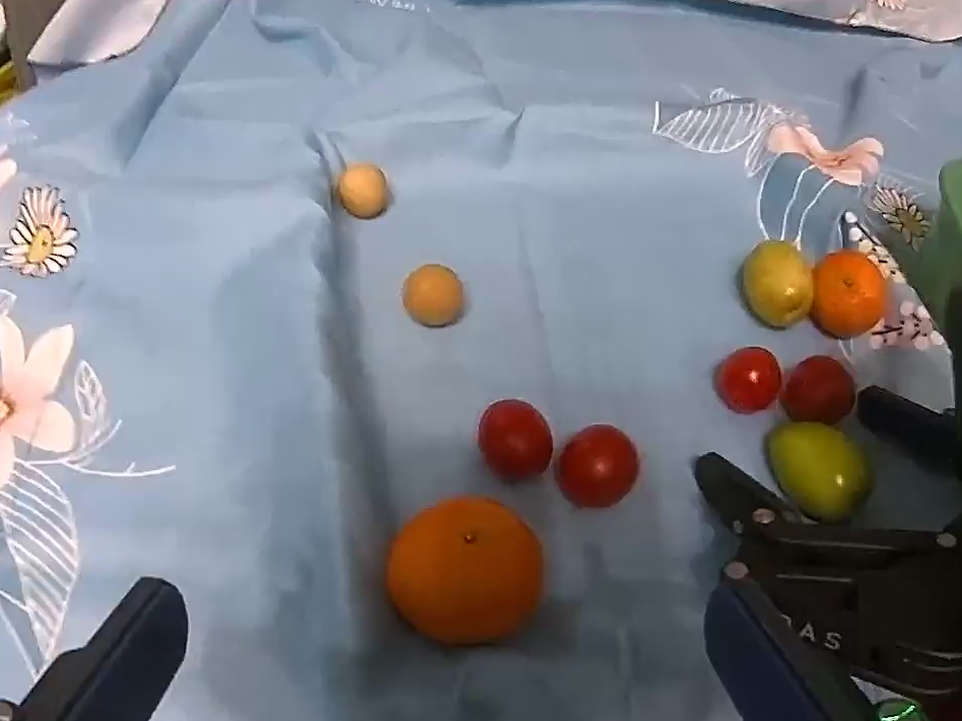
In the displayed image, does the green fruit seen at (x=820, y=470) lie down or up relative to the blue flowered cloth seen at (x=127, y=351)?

down

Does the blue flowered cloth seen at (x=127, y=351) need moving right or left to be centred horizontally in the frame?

right

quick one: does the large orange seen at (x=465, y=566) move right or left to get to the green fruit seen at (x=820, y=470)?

right

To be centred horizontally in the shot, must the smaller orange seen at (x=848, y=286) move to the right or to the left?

left

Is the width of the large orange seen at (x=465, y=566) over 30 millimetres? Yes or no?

yes

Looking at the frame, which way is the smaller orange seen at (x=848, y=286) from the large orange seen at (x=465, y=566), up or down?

up

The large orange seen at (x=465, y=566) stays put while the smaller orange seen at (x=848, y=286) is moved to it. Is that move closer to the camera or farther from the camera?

closer

